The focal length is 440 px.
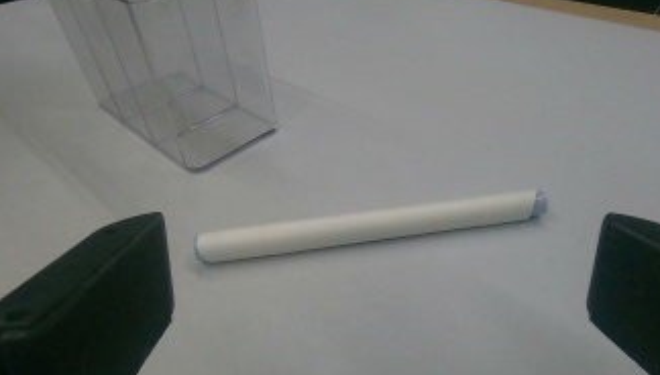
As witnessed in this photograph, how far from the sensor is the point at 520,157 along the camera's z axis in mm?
226

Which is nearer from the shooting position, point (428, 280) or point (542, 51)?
point (428, 280)

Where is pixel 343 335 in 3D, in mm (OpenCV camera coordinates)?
(5, 51, 152)

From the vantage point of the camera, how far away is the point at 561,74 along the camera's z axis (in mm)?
297

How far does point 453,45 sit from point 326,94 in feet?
0.396

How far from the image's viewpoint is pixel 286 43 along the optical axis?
36.8 cm

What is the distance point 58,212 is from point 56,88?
0.514ft

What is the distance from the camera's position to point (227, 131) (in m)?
0.236

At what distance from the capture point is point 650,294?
7.5 centimetres

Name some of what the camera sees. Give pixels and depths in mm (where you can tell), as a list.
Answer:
- clear box (168,51)
- white stick (369,227): 179 mm

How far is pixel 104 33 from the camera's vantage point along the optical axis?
0.695 ft

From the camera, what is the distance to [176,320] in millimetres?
160

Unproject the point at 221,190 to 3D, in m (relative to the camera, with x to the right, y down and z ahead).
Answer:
(-0.054, 0.002, 0.220)

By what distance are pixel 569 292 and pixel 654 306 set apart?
3.68 inches

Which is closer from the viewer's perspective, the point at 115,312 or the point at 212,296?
the point at 115,312

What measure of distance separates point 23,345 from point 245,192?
16.7cm

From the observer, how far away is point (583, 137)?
0.238 meters

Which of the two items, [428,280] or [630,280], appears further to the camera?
[428,280]
